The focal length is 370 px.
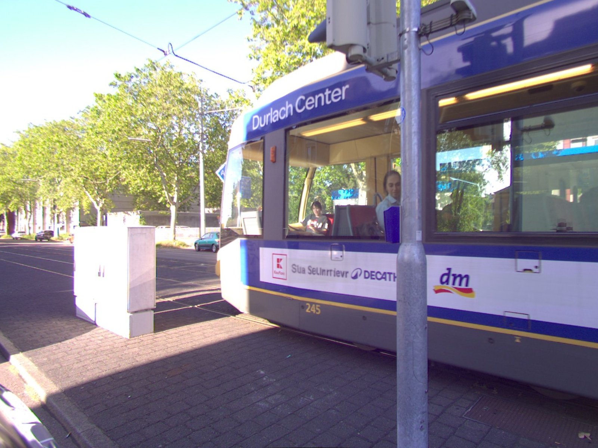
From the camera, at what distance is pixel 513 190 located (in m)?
2.65

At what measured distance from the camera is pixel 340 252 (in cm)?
367

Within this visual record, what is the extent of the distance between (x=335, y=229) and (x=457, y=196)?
53.1 inches

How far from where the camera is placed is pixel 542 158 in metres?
2.51

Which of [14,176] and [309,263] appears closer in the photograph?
[309,263]

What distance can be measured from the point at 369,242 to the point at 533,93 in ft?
5.60

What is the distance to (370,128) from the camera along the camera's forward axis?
3336 millimetres

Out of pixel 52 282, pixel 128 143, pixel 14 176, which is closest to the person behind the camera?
pixel 52 282

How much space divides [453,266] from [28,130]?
62.6 metres

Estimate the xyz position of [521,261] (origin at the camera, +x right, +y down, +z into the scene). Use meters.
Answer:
(1.57, 0.26, 2.58)

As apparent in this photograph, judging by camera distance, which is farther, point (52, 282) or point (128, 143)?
point (128, 143)

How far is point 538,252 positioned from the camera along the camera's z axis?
8.26ft

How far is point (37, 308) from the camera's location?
6.83 meters

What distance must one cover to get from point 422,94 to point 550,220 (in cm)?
142

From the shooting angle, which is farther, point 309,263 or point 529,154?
point 309,263

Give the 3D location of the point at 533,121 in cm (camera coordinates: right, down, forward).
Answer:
(163, -69, 252)

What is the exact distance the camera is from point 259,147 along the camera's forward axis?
4.63 m

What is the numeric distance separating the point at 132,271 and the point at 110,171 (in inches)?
1385

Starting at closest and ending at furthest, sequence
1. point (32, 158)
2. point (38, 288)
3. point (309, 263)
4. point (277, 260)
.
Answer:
1. point (309, 263)
2. point (277, 260)
3. point (38, 288)
4. point (32, 158)

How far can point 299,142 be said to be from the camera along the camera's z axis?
654 centimetres

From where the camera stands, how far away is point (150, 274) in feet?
16.2

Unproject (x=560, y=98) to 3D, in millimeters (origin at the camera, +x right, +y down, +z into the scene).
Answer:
(1751, -816, 2430)

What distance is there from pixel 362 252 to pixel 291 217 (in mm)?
3551
